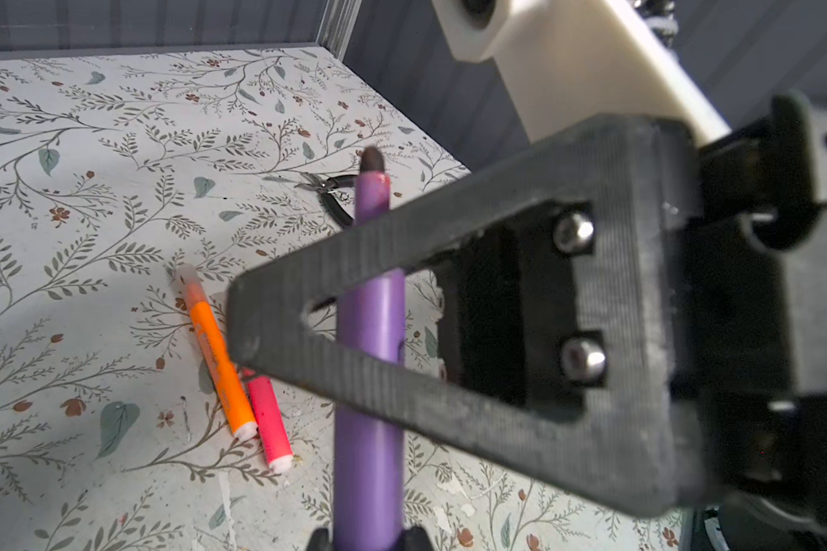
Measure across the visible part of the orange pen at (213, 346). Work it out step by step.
Physical size ≈ 13.2 cm
Opposite edges: (183, 265), (248, 439)
Size in the image = sqrt((248 - 183)^2 + (439 - 265)^2) = 186 px
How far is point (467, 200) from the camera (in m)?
0.082
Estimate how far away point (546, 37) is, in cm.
11.4
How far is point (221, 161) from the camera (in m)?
0.446
